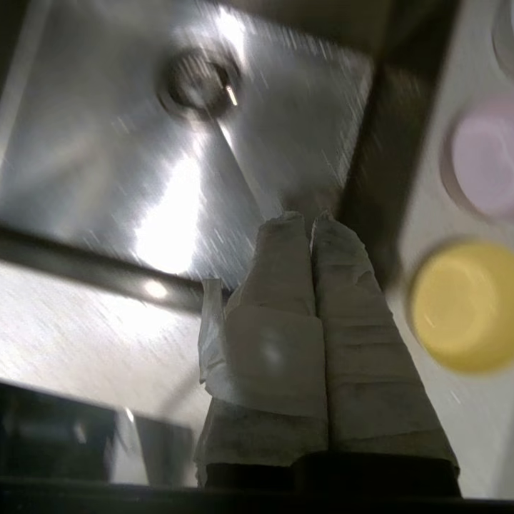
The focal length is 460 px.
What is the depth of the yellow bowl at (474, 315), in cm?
43.9
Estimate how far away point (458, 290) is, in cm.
45.2
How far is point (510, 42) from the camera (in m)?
0.458
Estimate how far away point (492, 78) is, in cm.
45.9
